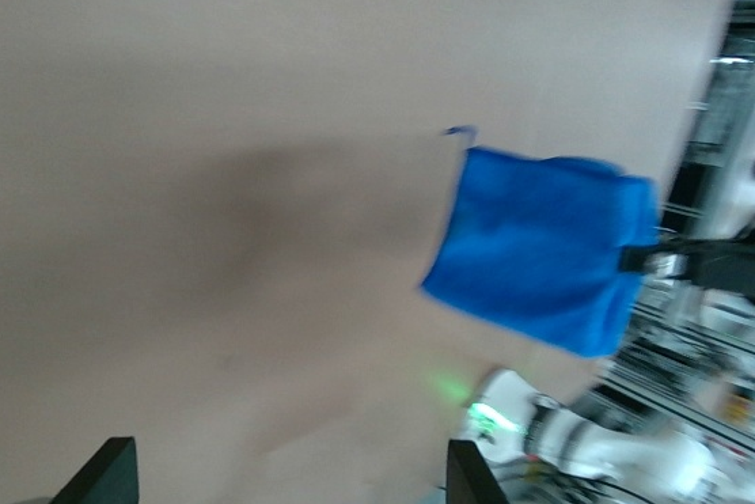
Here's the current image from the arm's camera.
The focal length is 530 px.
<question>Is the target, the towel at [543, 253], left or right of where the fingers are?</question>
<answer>right</answer>
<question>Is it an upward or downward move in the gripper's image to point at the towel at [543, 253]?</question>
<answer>up</answer>
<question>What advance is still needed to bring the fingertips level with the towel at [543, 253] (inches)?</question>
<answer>10.9 inches</answer>
